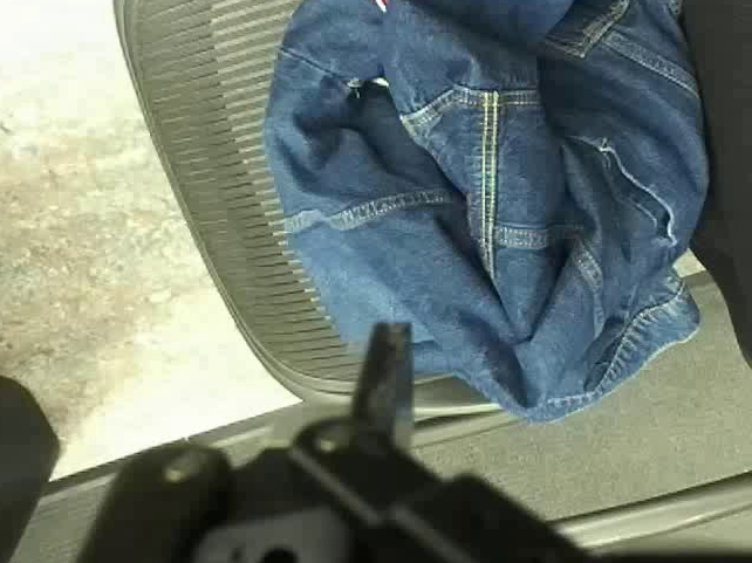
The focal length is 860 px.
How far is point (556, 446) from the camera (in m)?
1.423
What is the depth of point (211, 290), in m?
1.324
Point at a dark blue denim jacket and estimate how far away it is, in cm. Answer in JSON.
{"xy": [484, 131], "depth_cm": 57.4}
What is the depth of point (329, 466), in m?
0.110
